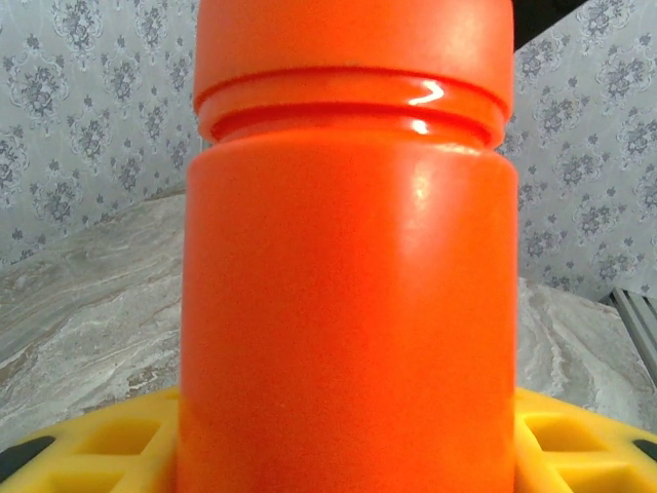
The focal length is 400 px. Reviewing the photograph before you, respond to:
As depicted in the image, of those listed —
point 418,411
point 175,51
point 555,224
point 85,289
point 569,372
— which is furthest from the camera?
point 555,224

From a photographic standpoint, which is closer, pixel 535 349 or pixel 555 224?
pixel 535 349

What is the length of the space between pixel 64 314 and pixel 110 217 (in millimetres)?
196

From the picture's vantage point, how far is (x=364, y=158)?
0.048 m

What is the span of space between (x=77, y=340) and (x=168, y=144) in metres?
0.383

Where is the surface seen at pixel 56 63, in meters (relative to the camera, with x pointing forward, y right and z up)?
(0.429, -0.298, 0.198)

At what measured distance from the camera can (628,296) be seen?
2.076ft

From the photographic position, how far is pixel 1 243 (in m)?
0.431

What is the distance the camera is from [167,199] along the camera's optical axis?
2.002 feet

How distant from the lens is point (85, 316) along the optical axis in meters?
0.383

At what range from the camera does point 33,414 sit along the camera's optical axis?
29.4 centimetres

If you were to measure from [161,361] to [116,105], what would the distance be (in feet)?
1.169

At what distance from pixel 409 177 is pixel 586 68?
0.637 metres

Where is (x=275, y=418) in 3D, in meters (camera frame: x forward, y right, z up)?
(0.050, -0.007, -0.021)

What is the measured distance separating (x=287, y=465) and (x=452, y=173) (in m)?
0.042

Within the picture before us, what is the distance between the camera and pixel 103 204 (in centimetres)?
55.2

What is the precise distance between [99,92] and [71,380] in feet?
1.149

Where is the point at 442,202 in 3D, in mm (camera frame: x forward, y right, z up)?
(50, 14, 6)

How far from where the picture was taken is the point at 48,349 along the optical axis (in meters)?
0.343

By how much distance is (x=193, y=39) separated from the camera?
2.042 feet

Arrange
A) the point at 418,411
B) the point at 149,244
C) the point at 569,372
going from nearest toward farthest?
the point at 418,411
the point at 569,372
the point at 149,244

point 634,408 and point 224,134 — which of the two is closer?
point 224,134

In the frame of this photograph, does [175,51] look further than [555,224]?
No
